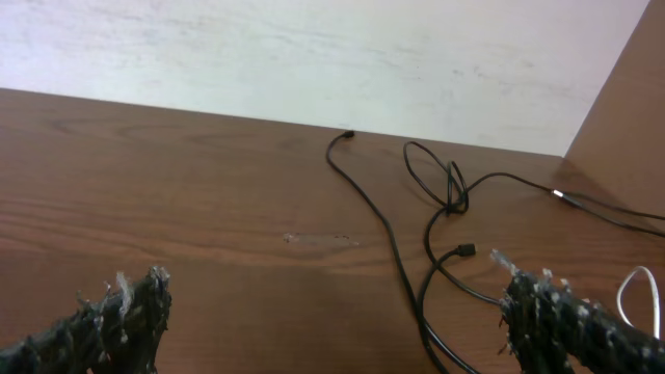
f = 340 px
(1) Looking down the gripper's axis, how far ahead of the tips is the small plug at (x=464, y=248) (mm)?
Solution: ~247 mm.
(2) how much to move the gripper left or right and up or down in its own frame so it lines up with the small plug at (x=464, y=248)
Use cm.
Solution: Right: 15.2 cm; down: 15.3 cm.
